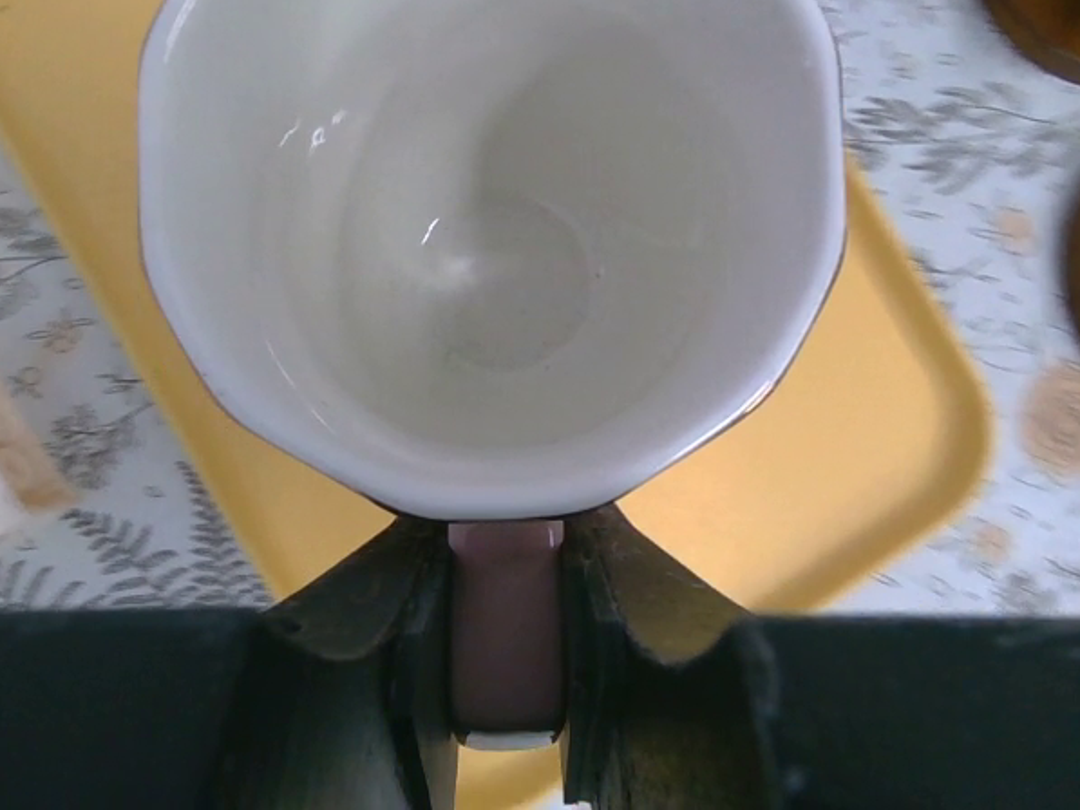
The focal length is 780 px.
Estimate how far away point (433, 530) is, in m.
0.102
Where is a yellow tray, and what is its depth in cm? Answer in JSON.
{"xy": [851, 465], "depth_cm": 25.5}
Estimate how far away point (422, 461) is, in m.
0.096
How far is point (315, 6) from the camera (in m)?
0.102
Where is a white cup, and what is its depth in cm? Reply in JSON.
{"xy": [492, 208], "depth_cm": 13.7}
